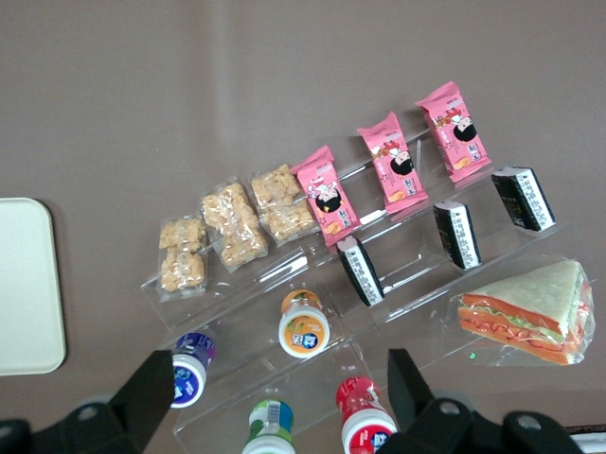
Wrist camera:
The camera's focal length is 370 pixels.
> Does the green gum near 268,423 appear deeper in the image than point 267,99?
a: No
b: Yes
a
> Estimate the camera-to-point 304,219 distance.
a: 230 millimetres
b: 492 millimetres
b
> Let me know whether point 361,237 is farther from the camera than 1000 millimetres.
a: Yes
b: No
b
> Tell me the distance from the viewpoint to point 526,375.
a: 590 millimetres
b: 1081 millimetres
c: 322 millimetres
a
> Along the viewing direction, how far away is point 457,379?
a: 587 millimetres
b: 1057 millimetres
a
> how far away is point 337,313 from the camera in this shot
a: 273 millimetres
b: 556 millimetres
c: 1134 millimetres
b
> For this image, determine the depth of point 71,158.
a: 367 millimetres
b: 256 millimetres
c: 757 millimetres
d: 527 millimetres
d
